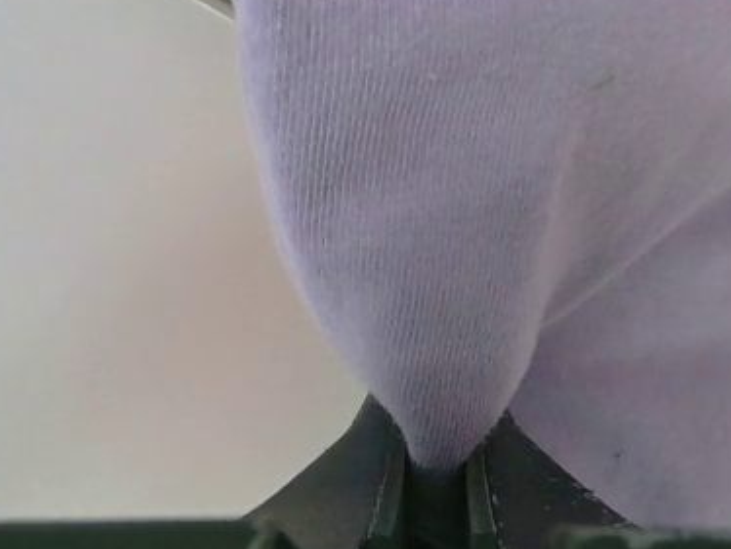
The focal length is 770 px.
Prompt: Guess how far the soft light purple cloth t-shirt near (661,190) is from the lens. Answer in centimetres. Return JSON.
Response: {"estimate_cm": 12.7}

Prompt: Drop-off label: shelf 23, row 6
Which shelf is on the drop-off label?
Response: The drop-off label says shelf 23.

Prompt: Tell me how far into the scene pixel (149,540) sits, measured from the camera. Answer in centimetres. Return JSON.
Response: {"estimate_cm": 3.4}

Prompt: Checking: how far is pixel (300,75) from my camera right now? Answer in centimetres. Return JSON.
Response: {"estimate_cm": 8.7}

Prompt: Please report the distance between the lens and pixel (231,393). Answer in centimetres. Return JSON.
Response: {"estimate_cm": 41.5}

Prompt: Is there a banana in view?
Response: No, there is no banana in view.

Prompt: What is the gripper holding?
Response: It is pinching a piece of light purple ribbed fabric.

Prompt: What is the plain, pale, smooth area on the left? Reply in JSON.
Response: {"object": "plain pale surface"}

